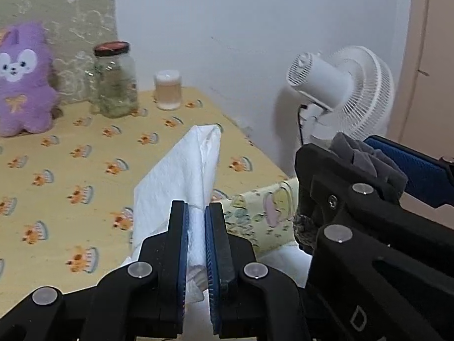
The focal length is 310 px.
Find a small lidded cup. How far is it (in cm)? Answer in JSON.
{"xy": [168, 89], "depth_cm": 60.8}
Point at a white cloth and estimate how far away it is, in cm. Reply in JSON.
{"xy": [184, 176], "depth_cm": 14.0}
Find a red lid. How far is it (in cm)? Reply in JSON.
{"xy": [112, 48], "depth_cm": 53.7}
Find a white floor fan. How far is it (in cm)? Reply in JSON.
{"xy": [343, 92], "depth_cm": 68.1}
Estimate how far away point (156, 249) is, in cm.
9.3
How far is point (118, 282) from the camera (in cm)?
7.3
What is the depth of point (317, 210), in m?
0.11
